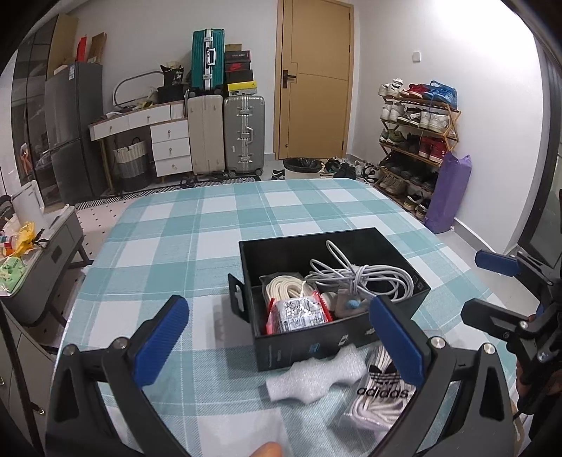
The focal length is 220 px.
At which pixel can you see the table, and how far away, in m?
(217, 218), 0.413 m

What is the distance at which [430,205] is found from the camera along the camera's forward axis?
1.198 meters

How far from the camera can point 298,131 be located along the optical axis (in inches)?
87.99

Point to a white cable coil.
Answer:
[354, 272]

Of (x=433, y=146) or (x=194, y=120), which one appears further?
(x=194, y=120)

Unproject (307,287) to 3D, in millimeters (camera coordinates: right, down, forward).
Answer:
(32, 61, 239)

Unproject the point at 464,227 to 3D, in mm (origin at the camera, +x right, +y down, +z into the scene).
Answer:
(1326, -44, 1123)

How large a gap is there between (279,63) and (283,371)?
8.032 ft

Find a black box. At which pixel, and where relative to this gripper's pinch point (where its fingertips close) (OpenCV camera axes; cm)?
(351, 338), offset (6.6, 6.0, 4.3)

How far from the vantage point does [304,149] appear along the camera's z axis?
237.9 centimetres

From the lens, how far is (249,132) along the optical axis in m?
1.650

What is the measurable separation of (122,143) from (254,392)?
242.4 cm

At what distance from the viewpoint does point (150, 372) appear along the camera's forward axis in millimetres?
60

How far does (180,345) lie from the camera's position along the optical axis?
190 millimetres

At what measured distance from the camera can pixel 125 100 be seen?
141.1cm

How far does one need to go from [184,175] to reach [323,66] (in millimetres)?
1887

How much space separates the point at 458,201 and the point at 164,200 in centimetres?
165.0

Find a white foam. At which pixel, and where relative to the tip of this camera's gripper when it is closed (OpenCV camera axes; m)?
(316, 378), offset (0.031, 0.089, 0.023)

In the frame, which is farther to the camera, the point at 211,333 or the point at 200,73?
the point at 200,73

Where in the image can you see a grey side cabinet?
[42,253]

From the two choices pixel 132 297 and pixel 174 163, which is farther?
pixel 174 163

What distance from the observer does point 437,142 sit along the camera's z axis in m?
1.056

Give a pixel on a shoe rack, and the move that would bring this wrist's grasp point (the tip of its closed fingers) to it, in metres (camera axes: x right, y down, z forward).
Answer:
(418, 137), offset (1.060, -0.771, 1.155)
